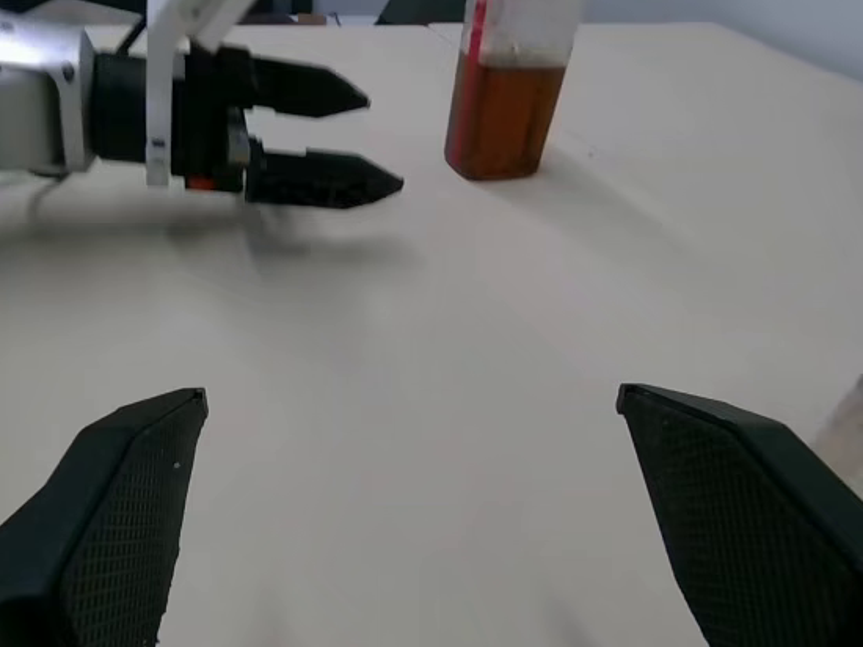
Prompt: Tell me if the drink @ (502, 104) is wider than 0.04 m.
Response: yes

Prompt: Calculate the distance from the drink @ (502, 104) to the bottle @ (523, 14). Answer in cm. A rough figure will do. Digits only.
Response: 5

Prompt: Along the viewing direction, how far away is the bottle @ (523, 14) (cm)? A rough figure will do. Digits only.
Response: 33

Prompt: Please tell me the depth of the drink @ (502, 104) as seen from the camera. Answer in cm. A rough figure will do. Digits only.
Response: 37

